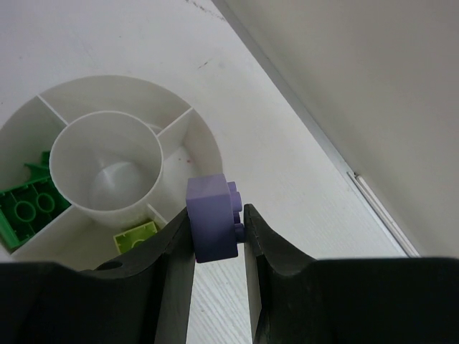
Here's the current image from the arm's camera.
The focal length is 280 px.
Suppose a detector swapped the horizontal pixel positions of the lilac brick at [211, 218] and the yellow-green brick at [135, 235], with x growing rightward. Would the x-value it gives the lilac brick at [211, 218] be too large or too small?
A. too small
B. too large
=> A
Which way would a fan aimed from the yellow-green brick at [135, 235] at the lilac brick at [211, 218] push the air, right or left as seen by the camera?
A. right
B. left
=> A
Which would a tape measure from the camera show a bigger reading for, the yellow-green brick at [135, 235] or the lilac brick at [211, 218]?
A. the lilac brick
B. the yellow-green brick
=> B
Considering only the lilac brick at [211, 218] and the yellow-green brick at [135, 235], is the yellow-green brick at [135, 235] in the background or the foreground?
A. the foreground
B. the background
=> B
